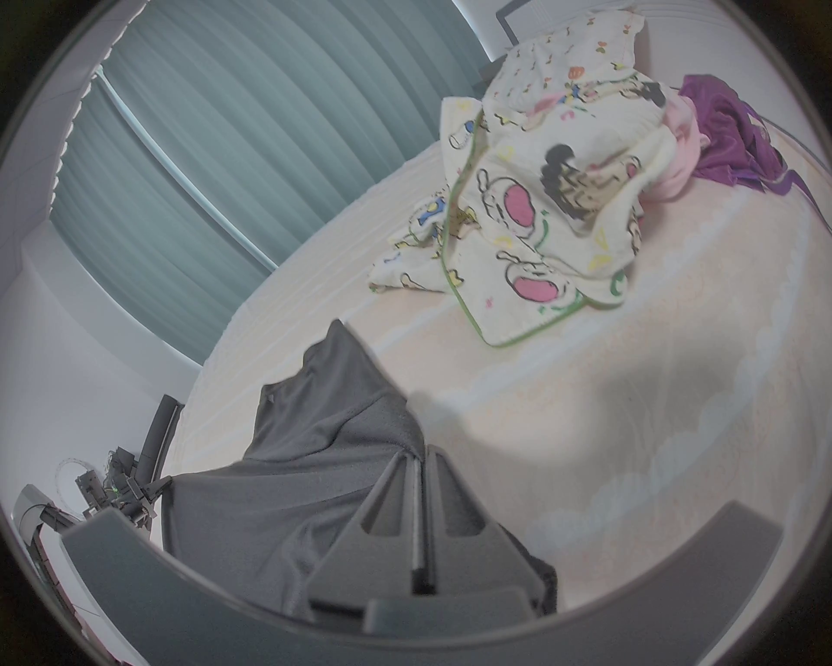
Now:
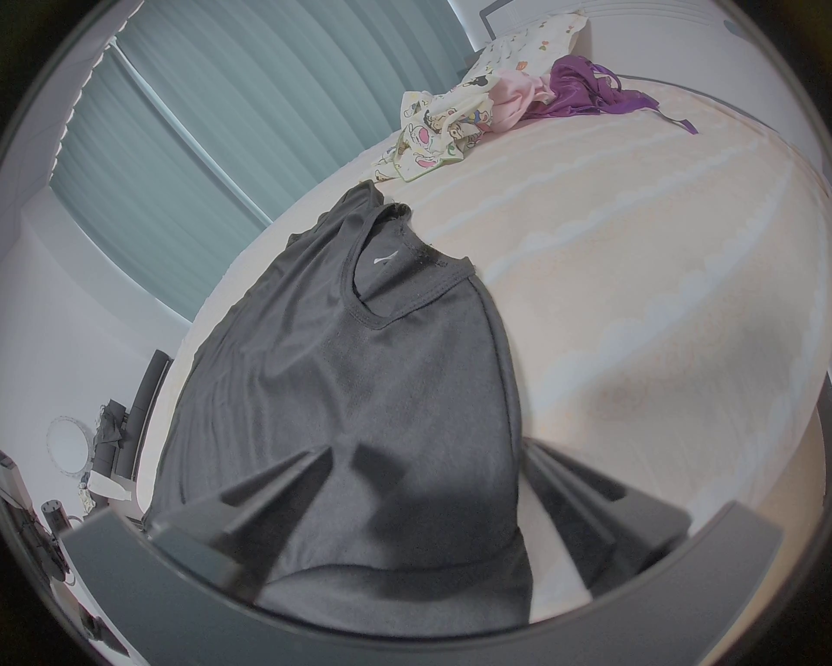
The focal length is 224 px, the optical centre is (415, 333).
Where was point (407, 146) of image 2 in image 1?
[470, 221]
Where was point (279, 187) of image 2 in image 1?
[282, 227]
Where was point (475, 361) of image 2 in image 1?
out of view
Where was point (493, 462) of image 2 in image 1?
out of view
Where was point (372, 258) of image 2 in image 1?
out of view
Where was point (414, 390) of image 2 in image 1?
out of view
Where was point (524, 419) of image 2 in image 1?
out of view
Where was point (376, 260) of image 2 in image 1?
out of view
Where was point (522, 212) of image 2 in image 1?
out of view
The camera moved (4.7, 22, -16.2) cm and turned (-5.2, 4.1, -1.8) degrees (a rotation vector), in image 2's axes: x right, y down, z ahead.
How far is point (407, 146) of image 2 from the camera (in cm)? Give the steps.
In image 1: (470, 221)
Lens distortion: too large to triangulate
Depth by eye ≈ 31.4 cm
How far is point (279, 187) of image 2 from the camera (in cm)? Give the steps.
In image 1: (282, 227)
Lens distortion: too large to triangulate
Depth by eye ≈ 122.4 cm
